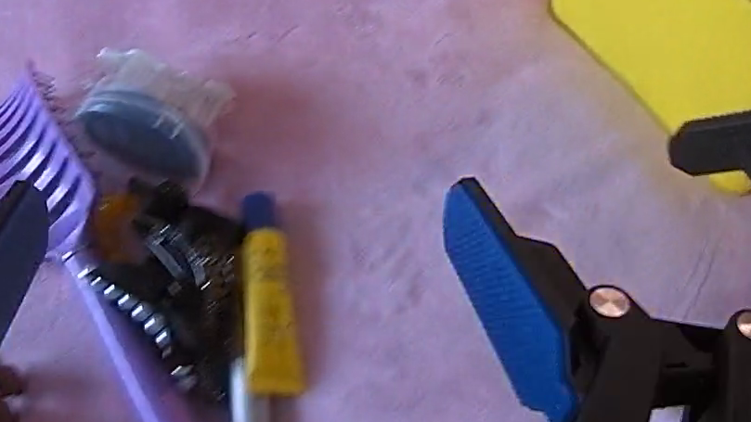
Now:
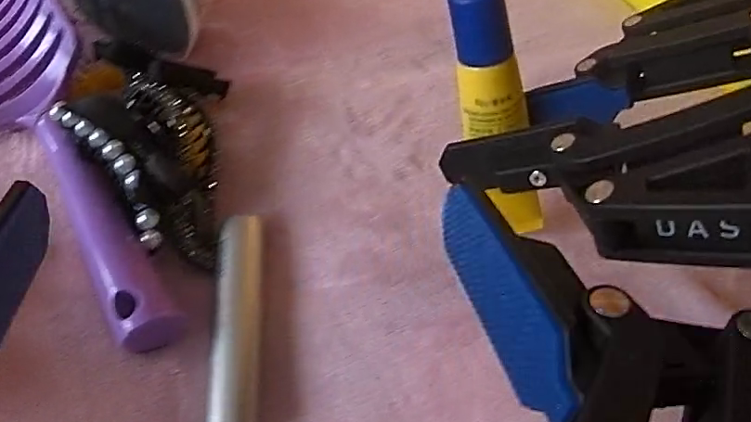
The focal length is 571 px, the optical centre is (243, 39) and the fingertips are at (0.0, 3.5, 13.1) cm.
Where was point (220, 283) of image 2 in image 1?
[235, 412]
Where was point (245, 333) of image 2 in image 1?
out of view
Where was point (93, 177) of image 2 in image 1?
[125, 326]
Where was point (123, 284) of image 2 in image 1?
out of view
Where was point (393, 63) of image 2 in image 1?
[395, 188]
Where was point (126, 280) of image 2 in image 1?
[165, 419]
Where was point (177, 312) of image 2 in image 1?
out of view
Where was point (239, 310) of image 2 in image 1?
out of view
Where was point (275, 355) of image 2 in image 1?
out of view
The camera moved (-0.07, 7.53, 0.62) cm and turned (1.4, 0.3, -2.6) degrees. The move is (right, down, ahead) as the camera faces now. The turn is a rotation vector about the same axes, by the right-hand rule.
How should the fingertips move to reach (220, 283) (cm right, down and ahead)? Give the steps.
In image 1: (235, 412)
Lens distortion: too large to triangulate
Depth by eye ≈ 19.0 cm
Right of the camera ≈ -0.8 cm
Down from the camera ≈ 8.7 cm
Offset = (right, down, depth) - fingertips = (-0.8, 8.7, 19.0) - (0.0, 3.5, 13.1) = (-0.8, 5.2, 5.9) cm
Between the fingers? no
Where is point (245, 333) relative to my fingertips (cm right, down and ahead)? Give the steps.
In image 1: out of view, so can't triangulate
Depth by eye ≈ 17.4 cm
Right of the camera ≈ 0.1 cm
Down from the camera ≈ 9.9 cm
Offset = (right, down, depth) - fingertips = (0.1, 9.9, 17.4) - (0.0, 3.5, 13.1) = (0.1, 6.4, 4.3) cm
Between the fingers? no
